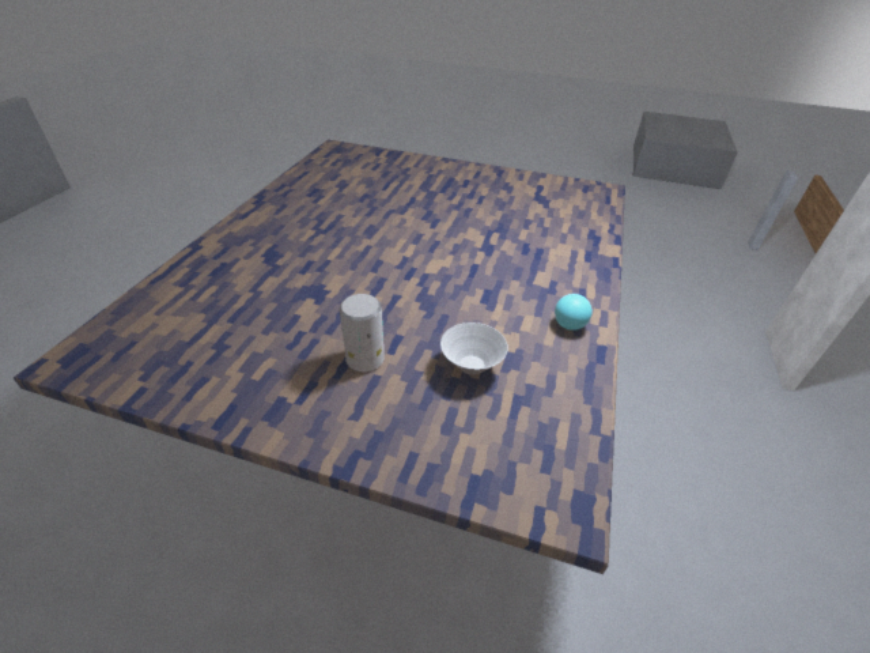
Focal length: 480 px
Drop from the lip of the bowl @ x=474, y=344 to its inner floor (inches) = 2
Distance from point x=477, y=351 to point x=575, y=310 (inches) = 8
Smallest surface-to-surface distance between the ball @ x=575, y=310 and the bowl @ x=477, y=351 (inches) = 5
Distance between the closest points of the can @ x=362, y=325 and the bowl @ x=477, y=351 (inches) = 4
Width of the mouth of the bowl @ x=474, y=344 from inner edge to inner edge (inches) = 4
